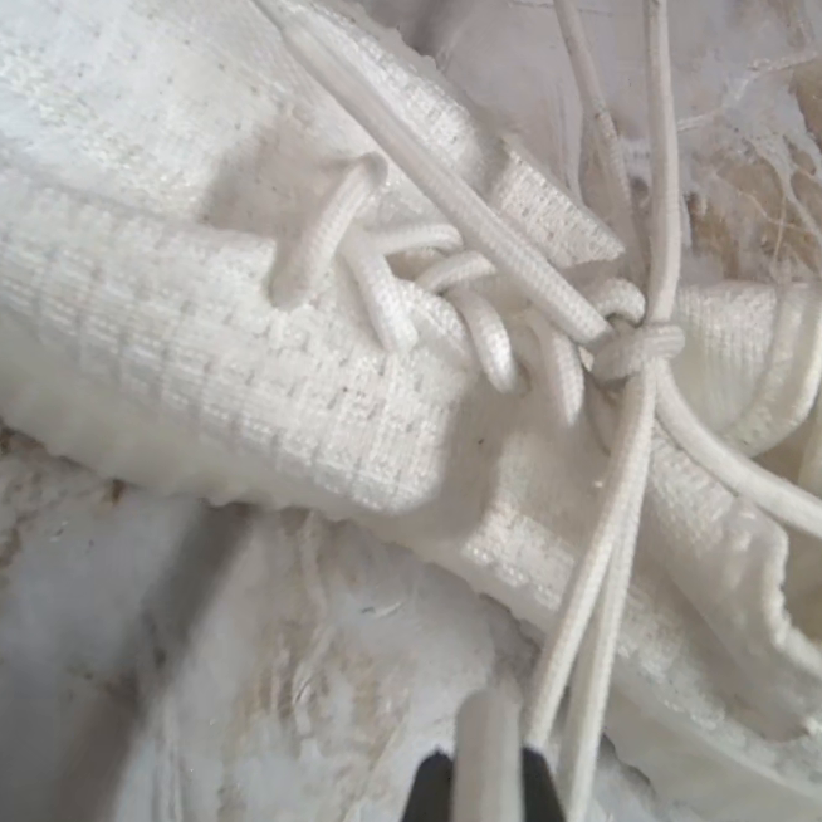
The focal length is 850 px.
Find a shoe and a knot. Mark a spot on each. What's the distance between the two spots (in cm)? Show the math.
Shoe: at (182, 215), depth ~ 12.6 cm
Knot: at (635, 346), depth ~ 11.6 cm
Gap across the image ~ 6.8 cm
Depth gap = 12.6 - 11.6 = 1.0 cm
Total distance = sqrt(gap across the image**2 + depth gap**2) = sqrt(6.8**2 + 1.0**2) = 6.9 cm
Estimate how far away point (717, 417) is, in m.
0.122
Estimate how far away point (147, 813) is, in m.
0.134
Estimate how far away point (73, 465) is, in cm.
14.1
